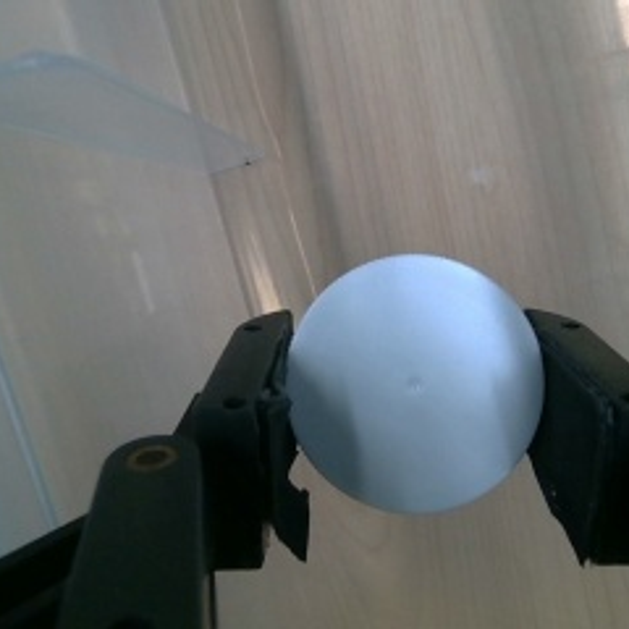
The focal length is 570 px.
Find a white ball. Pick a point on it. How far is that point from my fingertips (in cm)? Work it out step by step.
Where the fingertips would meet: pixel (403, 348), depth ≈ 11.2 cm
White ball: pixel (415, 381), depth ≈ 8.7 cm
Ahead = object depth - fingertip depth = 8.7 - 11.2 = -2.5 cm
Right of the fingertips ≈ 0.0 cm
Down from the fingertips ≈ 0.4 cm
Straight-line distance = √(ahead² + right² + down²) = √((-2.5)² + 0.0² + 0.4²) = 2.5 cm
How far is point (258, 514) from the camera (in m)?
0.075
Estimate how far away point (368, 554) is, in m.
0.166
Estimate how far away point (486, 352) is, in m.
0.087
